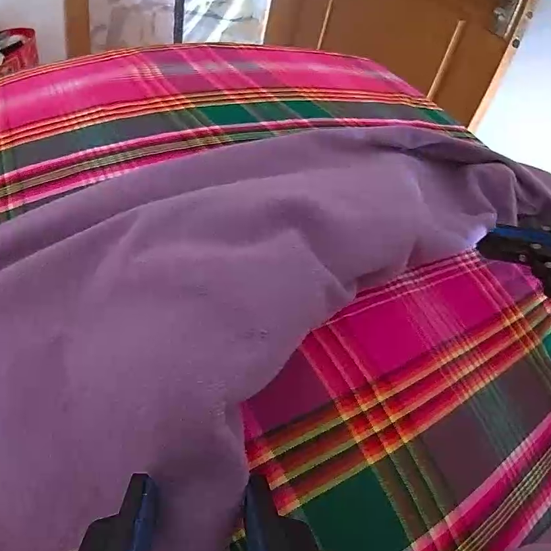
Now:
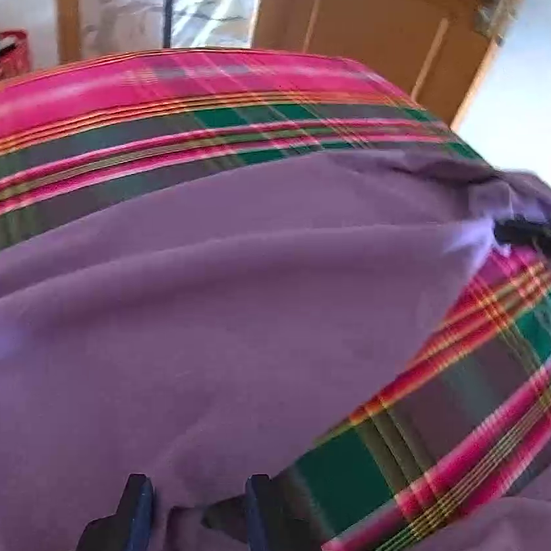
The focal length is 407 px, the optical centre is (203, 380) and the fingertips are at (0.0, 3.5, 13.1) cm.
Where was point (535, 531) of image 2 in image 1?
out of view
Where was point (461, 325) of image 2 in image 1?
[487, 344]
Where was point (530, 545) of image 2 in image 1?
out of view
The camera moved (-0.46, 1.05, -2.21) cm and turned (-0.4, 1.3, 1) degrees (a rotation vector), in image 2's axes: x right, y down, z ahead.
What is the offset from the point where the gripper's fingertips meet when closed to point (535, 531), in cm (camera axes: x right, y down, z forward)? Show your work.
Same point in image 1: out of view, so can't triangulate
Depth by eye ≈ 13.5 cm
Right of the camera ≈ 15.8 cm
Down from the camera ≈ 7.2 cm
From the fingertips = (right, down, depth) - fingertips = (15.8, 7.2, 13.5) - (0.0, 3.5, 13.1) = (15.8, 3.7, 0.4) cm
Would the fingertips close on that exact spot? no
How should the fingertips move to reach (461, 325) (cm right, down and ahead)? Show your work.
Same point in image 1: (487, 344)
Lens distortion: too large to triangulate
Depth by eye ≈ 20.6 cm
Right of the camera ≈ 15.4 cm
Down from the camera ≈ -3.3 cm
From the fingertips = (right, down, depth) - fingertips = (15.4, -3.3, 20.6) - (0.0, 3.5, 13.1) = (15.4, -6.8, 7.5) cm
Would the fingertips close on that exact spot? no
